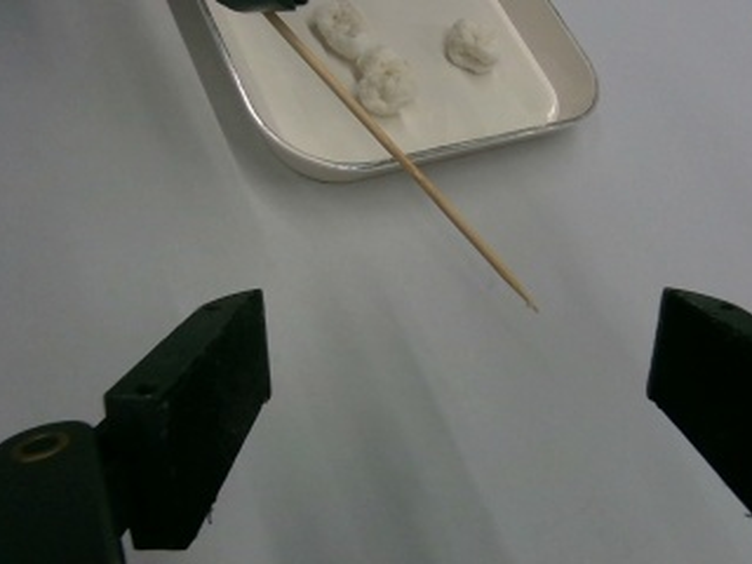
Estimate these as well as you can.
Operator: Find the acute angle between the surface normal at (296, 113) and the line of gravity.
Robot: 1 deg
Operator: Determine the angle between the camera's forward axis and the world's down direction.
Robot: 29 deg
